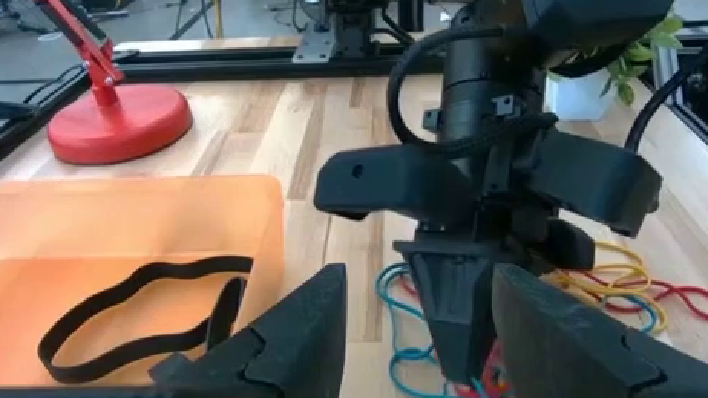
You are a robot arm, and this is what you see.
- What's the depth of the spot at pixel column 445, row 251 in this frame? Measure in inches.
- 9 inches
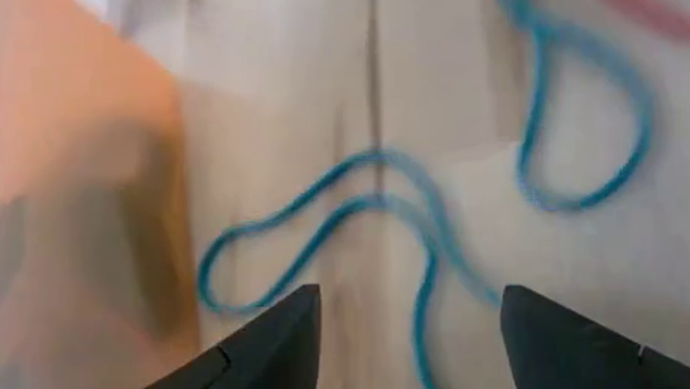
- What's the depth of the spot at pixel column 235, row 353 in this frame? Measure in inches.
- 3 inches
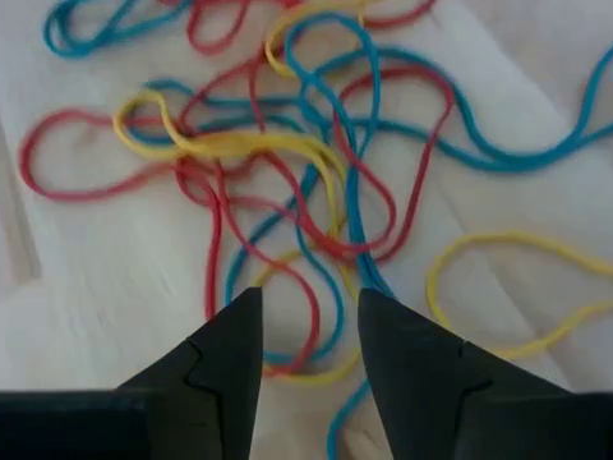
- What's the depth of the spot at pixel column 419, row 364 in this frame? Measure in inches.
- 3 inches
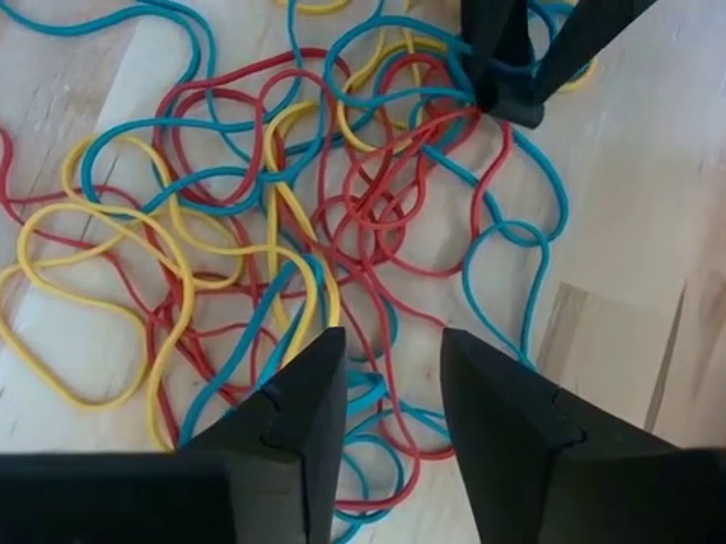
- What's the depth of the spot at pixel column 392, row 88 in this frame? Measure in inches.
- 7 inches
